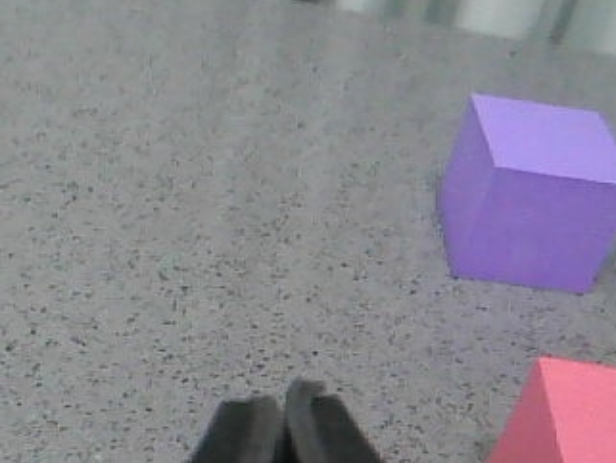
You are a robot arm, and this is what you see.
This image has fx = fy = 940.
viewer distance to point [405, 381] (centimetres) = 35.8
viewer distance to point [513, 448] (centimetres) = 30.5
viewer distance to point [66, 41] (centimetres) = 52.0
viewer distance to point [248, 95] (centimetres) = 51.0
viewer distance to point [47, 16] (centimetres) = 54.1
